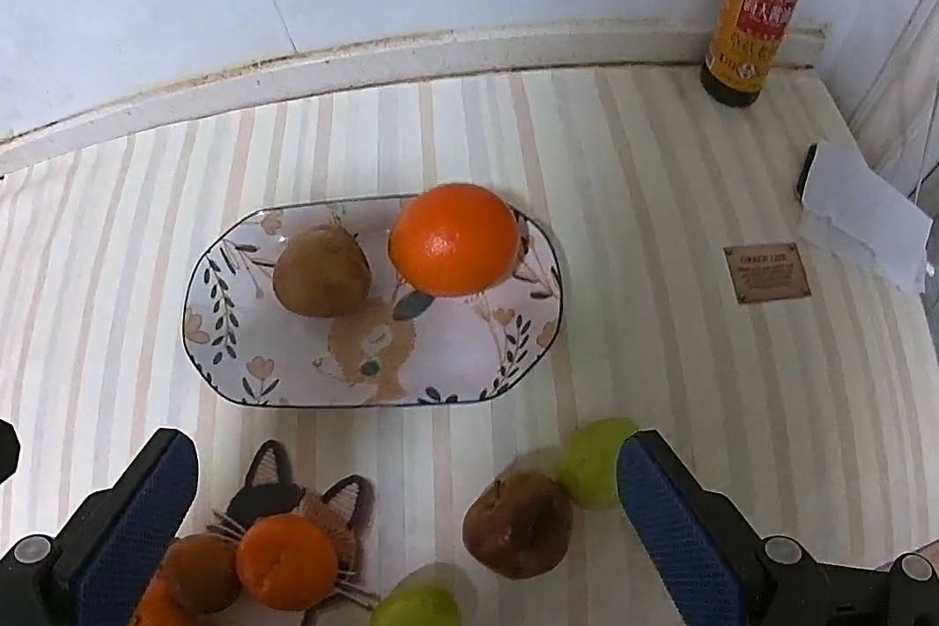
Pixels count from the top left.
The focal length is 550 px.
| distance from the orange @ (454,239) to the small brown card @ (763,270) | 25.3 centimeters |
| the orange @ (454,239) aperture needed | 8.3 centimeters |
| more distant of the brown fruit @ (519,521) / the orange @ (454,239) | The orange |
